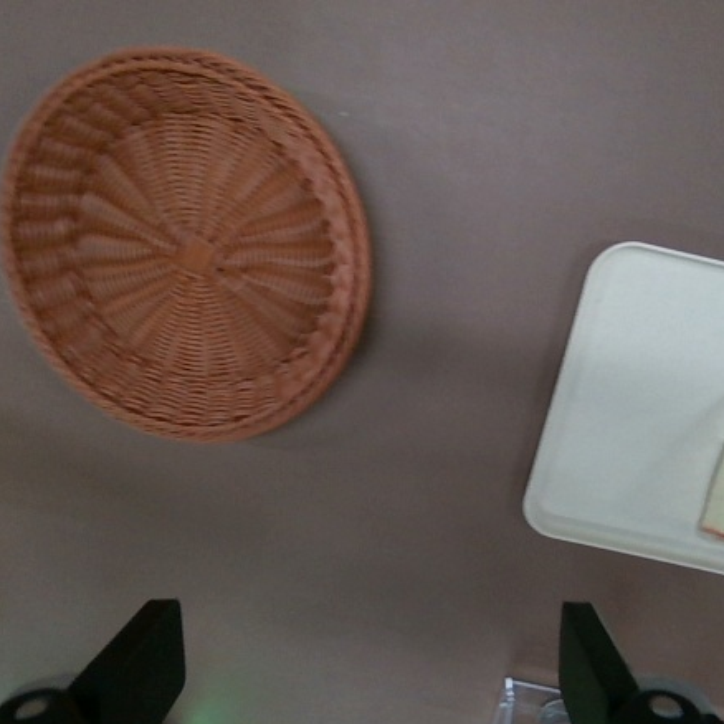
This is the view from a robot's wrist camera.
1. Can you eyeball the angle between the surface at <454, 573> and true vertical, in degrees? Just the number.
90
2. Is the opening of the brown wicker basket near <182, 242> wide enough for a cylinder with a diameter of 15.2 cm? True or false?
true
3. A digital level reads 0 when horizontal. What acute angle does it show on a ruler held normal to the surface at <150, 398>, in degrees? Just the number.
41
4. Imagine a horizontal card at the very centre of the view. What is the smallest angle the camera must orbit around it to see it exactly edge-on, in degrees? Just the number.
73
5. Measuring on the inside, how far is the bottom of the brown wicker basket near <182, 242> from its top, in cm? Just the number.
4.9
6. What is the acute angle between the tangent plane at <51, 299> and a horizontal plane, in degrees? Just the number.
57
